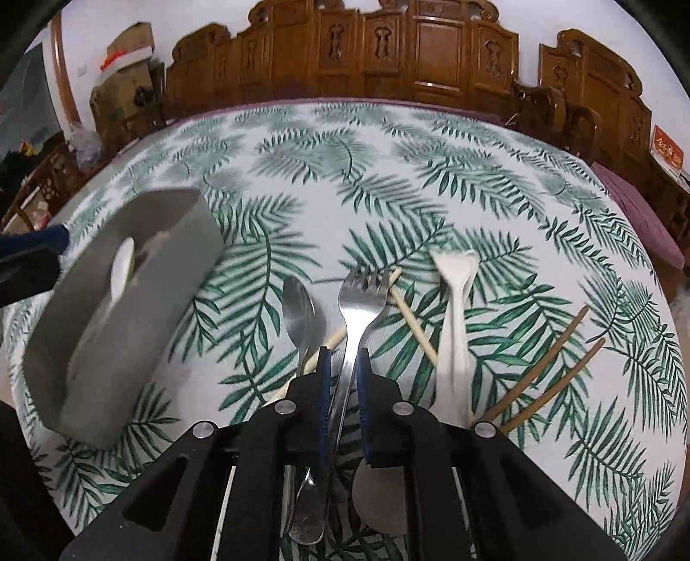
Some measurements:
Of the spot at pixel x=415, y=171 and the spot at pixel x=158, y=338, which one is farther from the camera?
spot at pixel x=415, y=171
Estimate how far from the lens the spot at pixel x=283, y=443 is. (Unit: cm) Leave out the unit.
6.7
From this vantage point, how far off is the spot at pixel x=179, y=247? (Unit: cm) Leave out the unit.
15.3
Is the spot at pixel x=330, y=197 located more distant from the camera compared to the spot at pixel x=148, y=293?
Yep
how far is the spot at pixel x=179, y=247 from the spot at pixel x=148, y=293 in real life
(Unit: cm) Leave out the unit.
3.8
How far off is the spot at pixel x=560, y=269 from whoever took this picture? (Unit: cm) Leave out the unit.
17.5
